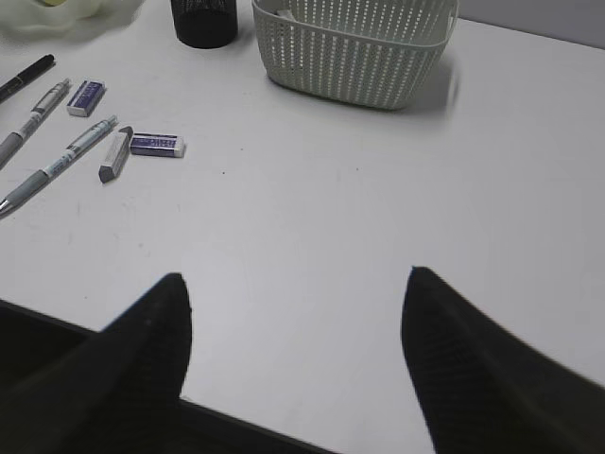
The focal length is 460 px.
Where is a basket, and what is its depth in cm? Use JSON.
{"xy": [366, 52], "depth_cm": 45.1}
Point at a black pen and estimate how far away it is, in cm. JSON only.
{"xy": [34, 70], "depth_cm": 50.9}
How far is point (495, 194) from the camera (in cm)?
44.6
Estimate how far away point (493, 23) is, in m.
0.639
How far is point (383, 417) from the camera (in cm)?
31.8
